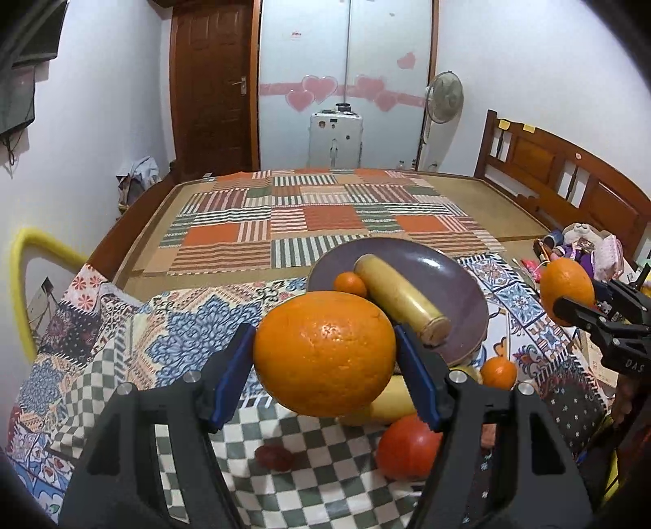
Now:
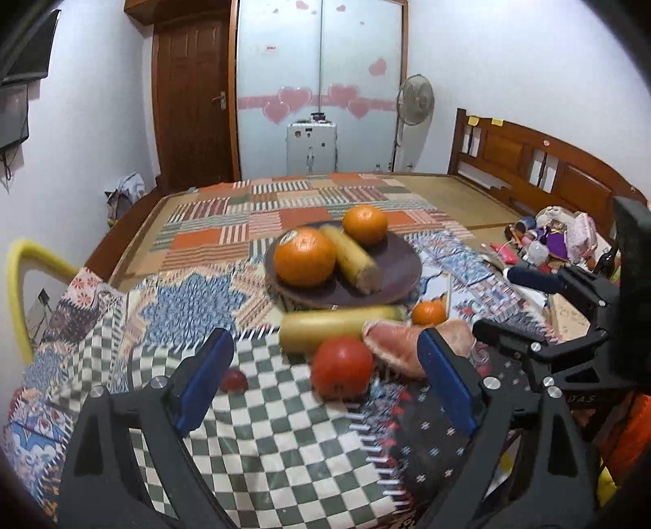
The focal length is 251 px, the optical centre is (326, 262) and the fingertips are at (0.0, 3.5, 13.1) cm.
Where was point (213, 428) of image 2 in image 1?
[260, 518]
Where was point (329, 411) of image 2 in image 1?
[393, 491]
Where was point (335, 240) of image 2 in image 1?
[381, 277]
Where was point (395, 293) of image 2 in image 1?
[464, 347]
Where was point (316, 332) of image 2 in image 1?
[387, 411]
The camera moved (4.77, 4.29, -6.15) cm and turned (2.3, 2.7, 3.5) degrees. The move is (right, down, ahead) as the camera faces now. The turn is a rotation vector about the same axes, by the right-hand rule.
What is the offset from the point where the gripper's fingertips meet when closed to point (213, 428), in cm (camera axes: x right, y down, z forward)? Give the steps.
Match in image 1: (260, 518)
Lens distortion: too large to triangulate
Estimated depth ≈ 14.0 cm
Right of the camera ≈ -8.3 cm
Down from the camera ≈ 12.2 cm
From the fingertips = (right, down, depth) - fingertips = (-8.3, 12.2, 14.0) - (0.0, 3.5, 13.1) = (-8.3, 8.7, 0.9) cm
Between the fingers? no
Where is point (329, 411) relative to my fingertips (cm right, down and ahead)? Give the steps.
Match in image 1: (393, 491)
Lens distortion: too large to triangulate
Estimated depth ≈ 16.9 cm
Right of the camera ≈ 0.3 cm
Down from the camera ≈ 11.5 cm
From the fingertips = (right, down, depth) - fingertips = (0.3, 11.5, 16.9) - (0.0, 3.5, 13.1) = (0.3, 8.0, 3.8) cm
Between the fingers? no
